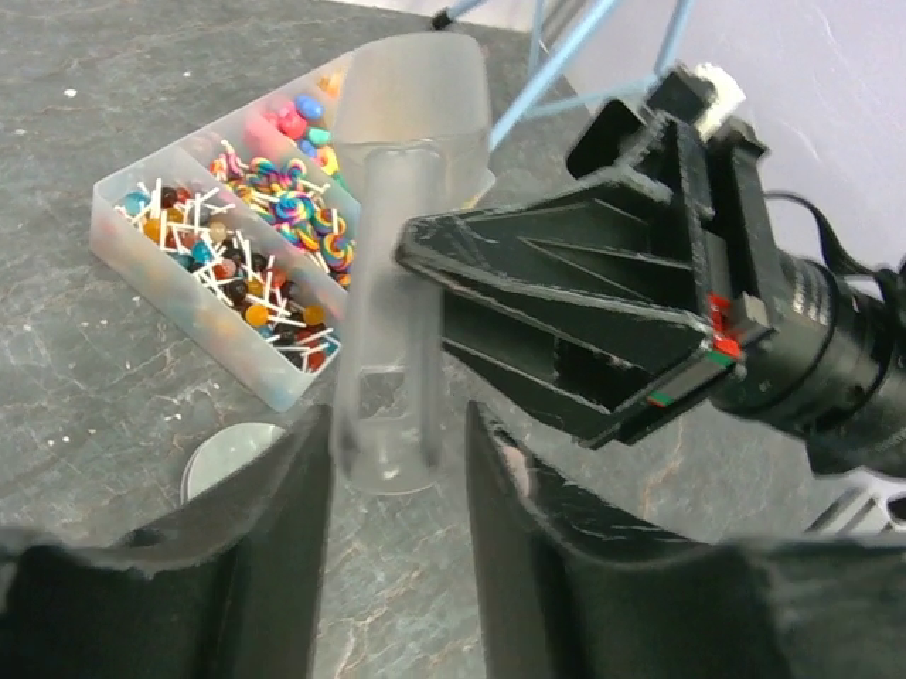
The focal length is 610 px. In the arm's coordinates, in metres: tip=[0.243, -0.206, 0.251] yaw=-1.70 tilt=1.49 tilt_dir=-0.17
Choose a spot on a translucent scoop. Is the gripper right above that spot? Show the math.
Translucent scoop: at (415, 113)
Going straight down, the gripper lands at: (398, 417)
Offset right in the image ≈ 0.002 m
Offset up in the image ≈ 0.108 m
Image right, in the arm's axes = (cos(yaw), sin(yaw)) = (cos(-1.70), sin(-1.70)) = (-0.129, -0.992)
Image up, in the arm's axes = (-sin(yaw), cos(yaw)) = (0.992, -0.129)
Move = offset right · image right + offset up · image up = 0.002 · (-0.129, -0.992) + 0.108 · (0.992, -0.129) = (0.107, -0.016) m
Goal = tip + move = (0.243, -0.206) + (0.107, -0.016) = (0.350, -0.222) m
Length of the move = √(0.107² + (-0.016)²) = 0.108 m
Lined up (within 0.02 m)? 0.108 ≥ 0.02, so no
